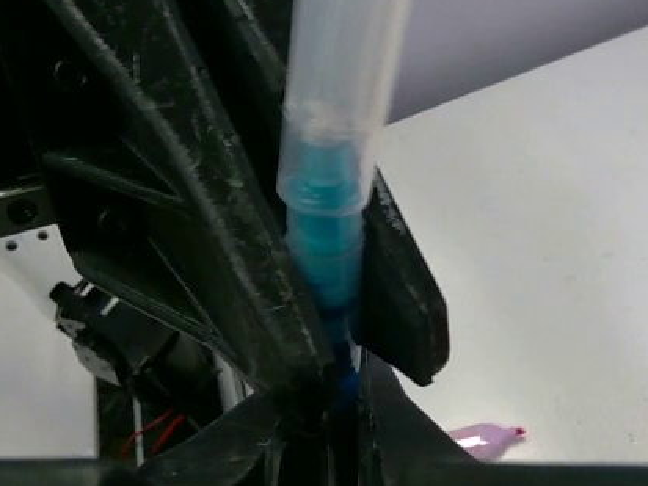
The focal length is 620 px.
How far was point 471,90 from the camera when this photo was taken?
76.0cm

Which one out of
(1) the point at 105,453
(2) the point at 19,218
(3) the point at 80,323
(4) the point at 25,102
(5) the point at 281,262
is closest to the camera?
(5) the point at 281,262

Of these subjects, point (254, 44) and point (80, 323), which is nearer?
point (254, 44)

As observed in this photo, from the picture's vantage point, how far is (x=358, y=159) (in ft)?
0.24

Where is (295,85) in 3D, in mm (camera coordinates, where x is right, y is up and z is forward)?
(-3, 17, 69)

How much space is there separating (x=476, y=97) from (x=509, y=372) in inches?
14.13

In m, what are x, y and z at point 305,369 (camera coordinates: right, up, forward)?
(-0.002, -0.017, 0.081)

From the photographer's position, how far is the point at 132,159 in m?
0.12

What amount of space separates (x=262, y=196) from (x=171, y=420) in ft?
1.47

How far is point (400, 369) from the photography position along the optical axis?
8.7cm

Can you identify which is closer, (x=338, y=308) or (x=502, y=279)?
(x=338, y=308)

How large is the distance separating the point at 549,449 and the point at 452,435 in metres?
0.07

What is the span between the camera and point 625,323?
1.465ft

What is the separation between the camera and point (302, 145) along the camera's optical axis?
2.85 inches

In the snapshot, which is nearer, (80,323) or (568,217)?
(80,323)

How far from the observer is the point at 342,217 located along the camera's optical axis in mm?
78

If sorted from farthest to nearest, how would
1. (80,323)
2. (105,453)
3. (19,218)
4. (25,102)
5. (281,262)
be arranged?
(105,453) → (80,323) → (19,218) → (25,102) → (281,262)

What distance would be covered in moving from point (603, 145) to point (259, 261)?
1.909ft

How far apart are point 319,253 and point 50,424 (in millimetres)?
540

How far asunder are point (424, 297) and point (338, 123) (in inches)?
1.00

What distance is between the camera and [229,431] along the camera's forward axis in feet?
0.29

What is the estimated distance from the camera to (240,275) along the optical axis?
8.3 cm

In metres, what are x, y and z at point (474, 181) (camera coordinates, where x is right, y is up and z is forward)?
(0.148, 0.060, 0.601)
